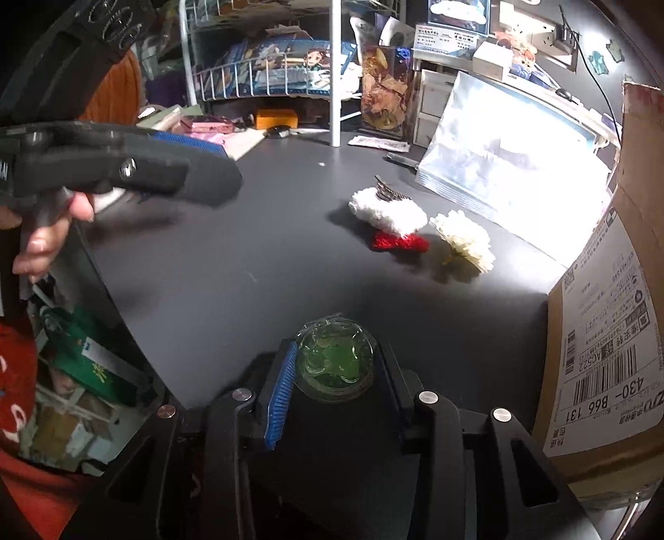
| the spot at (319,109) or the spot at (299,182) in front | spot at (299,182) |
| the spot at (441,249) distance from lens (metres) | 0.192 |
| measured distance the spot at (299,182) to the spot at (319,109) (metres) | 0.241 |
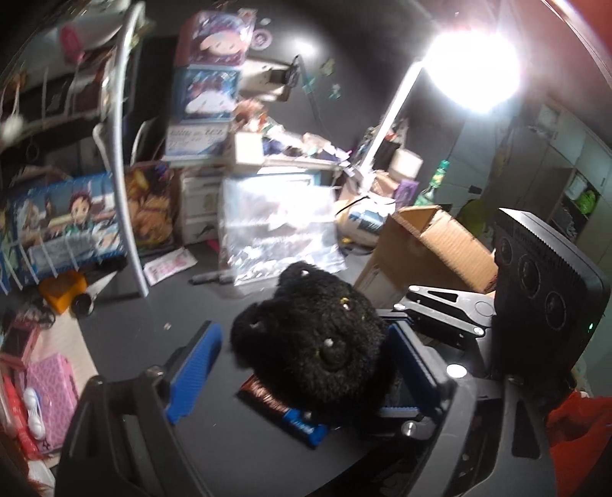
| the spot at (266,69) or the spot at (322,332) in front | spot at (322,332) |
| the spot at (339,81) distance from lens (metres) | 0.482 |
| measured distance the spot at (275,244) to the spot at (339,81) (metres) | 0.473 |
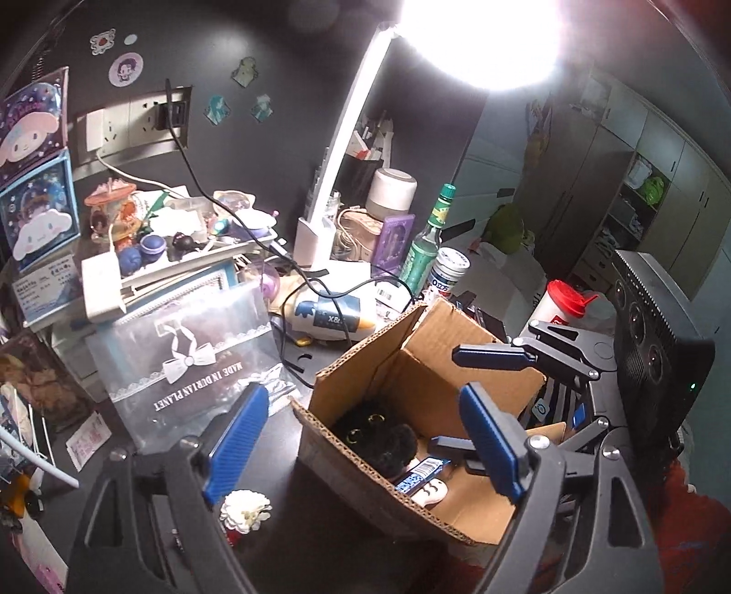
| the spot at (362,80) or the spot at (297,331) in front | spot at (362,80) |
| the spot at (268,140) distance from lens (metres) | 0.409 |
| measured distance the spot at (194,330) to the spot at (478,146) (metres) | 1.003 |
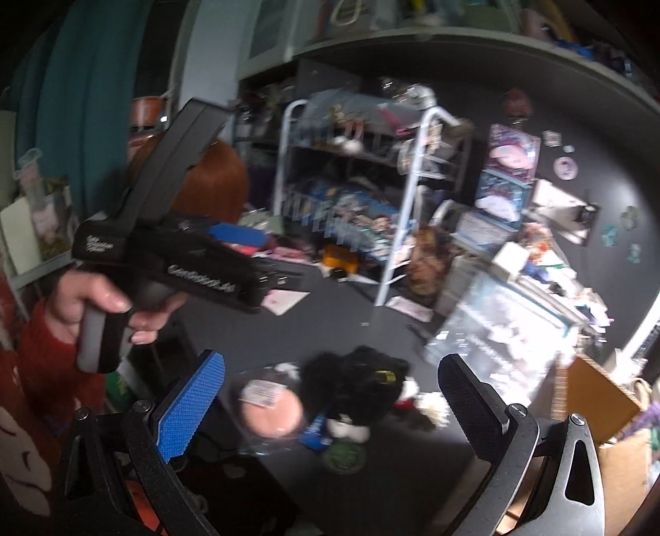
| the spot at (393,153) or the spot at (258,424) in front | spot at (258,424) |
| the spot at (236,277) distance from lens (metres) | 0.113 |
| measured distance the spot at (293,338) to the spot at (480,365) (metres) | 0.300 |
